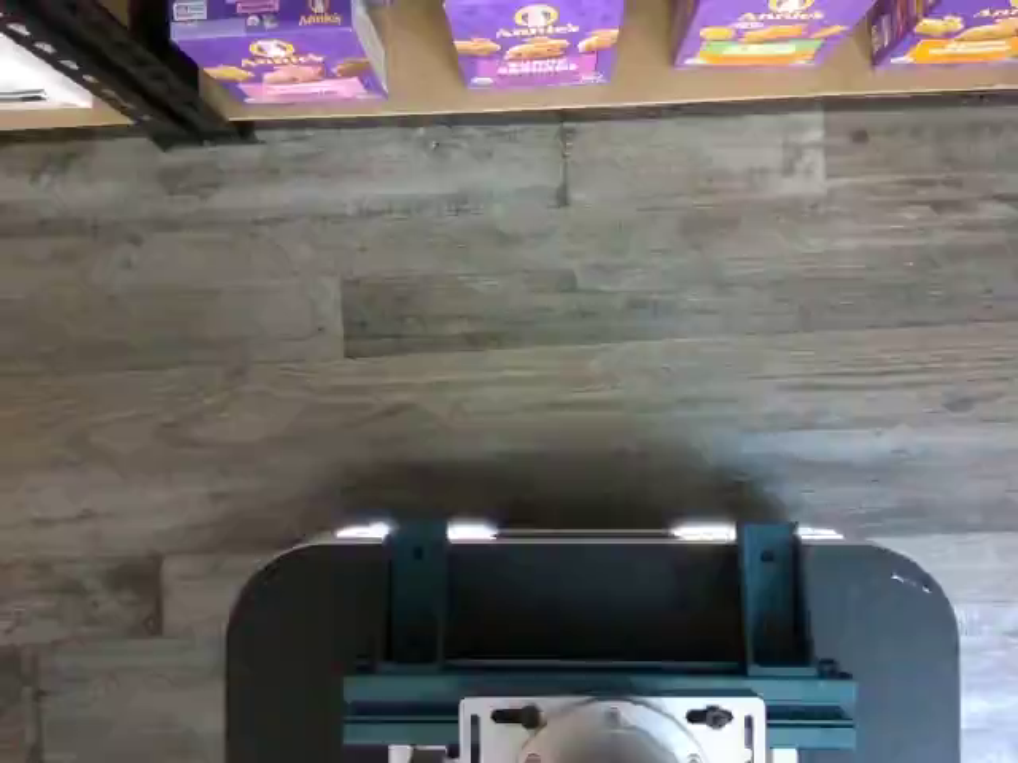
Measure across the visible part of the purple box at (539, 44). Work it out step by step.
True size ≈ 13.5 cm
Endpoints: (455, 44), (614, 44)
Size in the image = 614 - 455 = 159 px
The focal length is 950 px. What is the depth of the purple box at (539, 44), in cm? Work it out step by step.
Depth = focal length * true size / size in the image = 950 * 13.5 / 159 = 80.7 cm
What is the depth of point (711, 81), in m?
0.922
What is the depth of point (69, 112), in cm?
94.1
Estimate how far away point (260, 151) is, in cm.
100.4
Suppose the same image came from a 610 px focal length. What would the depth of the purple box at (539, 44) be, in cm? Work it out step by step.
Depth = focal length * true size / size in the image = 610 * 13.5 / 159 = 51.8 cm
